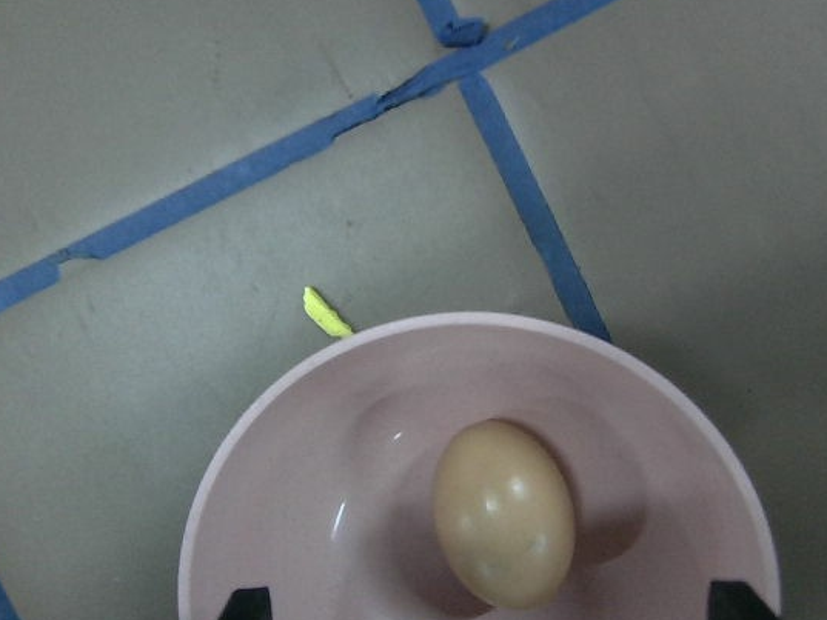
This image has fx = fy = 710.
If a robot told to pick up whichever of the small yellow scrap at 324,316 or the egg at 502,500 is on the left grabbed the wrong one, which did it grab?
The egg.
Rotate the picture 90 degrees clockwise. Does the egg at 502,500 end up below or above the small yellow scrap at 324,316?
Below.
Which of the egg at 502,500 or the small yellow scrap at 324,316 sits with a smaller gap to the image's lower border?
The egg.
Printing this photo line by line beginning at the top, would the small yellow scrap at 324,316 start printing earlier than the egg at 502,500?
Yes.
